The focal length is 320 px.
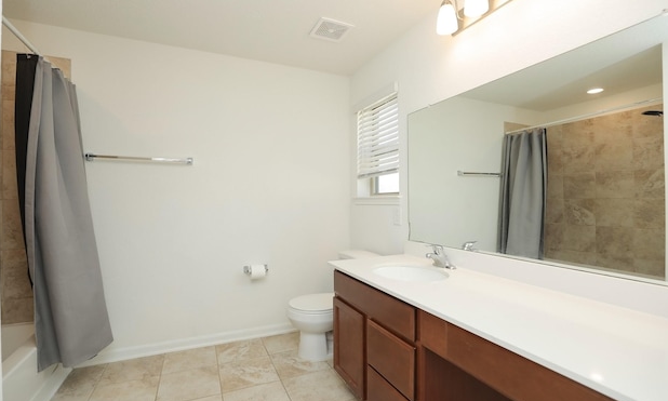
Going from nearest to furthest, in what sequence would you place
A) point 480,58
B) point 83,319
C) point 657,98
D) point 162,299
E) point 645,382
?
point 645,382 < point 657,98 < point 480,58 < point 83,319 < point 162,299

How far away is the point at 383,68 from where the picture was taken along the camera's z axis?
7.94ft

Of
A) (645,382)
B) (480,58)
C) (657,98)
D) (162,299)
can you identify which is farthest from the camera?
(162,299)

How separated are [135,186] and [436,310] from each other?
2220 millimetres

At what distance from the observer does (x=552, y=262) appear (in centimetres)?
128

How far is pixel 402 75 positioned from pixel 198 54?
1577 mm

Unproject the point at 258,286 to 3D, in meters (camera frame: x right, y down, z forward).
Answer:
(-0.62, 0.72, 2.64)

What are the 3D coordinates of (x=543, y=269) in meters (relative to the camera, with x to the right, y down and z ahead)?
(0.87, 0.29, 1.31)

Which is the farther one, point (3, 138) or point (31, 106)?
point (3, 138)

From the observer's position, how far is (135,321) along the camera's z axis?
2.31 metres

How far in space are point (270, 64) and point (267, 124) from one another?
51 centimetres

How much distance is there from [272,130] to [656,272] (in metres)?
2.43

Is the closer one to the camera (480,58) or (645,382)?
(645,382)

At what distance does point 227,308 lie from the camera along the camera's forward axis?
8.36 feet

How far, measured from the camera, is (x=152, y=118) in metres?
2.35

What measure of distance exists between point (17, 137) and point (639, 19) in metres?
2.85

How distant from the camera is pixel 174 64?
2402 millimetres

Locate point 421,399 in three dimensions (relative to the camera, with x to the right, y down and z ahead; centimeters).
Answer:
(34, 76, 122)

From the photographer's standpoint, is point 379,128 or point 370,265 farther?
point 379,128

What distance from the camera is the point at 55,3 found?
186 centimetres

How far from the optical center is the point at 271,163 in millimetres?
2678

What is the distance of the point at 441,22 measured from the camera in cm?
166

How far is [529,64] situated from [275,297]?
2361 mm
